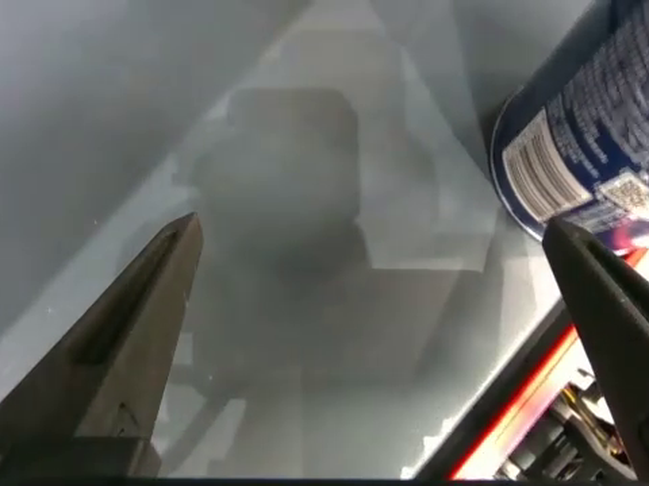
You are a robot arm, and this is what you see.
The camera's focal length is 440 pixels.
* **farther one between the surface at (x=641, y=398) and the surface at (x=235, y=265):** surface at (x=235, y=265)
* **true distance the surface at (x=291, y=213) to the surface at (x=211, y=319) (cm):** 5
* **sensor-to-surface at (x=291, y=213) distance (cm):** 16
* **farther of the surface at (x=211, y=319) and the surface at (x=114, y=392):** surface at (x=211, y=319)
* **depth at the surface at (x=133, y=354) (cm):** 9
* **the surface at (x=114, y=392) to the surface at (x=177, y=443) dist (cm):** 8
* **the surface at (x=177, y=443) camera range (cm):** 15
